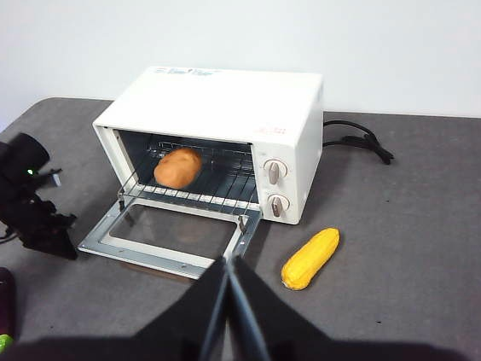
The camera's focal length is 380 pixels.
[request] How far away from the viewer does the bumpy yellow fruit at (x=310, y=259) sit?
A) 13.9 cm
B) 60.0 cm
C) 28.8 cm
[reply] B) 60.0 cm
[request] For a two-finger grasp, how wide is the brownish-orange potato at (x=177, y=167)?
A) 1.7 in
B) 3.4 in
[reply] B) 3.4 in
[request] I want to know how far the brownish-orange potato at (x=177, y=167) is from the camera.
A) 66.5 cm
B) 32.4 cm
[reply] A) 66.5 cm
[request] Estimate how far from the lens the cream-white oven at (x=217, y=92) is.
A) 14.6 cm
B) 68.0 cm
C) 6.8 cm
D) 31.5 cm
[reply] B) 68.0 cm
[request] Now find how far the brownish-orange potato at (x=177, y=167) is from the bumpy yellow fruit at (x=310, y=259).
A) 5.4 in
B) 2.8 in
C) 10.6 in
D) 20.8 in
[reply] C) 10.6 in
